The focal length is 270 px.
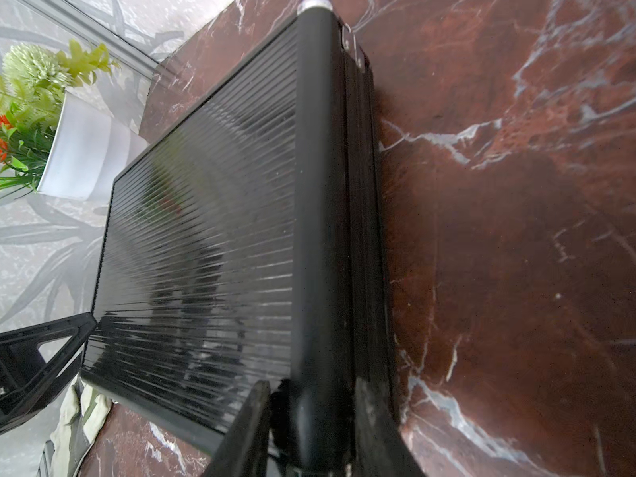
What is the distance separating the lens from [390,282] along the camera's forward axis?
0.484ft

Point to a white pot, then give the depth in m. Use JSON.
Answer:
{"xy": [89, 152], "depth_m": 0.319}

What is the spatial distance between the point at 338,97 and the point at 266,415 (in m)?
0.121

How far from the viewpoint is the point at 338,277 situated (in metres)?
0.102

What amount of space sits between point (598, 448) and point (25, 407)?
339 mm

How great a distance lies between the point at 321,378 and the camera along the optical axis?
90 mm

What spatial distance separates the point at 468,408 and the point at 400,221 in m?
0.086

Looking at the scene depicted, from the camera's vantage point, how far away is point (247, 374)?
112mm

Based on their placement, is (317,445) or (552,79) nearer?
(317,445)

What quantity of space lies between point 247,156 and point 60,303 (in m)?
0.590

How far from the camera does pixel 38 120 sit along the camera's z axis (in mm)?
310

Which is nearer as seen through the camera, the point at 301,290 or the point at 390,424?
the point at 390,424

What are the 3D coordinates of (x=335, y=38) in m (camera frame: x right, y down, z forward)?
(0.008, -0.091, 0.132)

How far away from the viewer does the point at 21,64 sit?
0.952 feet

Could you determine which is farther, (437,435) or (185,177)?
(185,177)

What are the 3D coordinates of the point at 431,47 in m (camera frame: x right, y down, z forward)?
(0.066, -0.104, 0.160)

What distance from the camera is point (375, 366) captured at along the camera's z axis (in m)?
0.115

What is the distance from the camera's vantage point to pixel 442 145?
14.5 cm
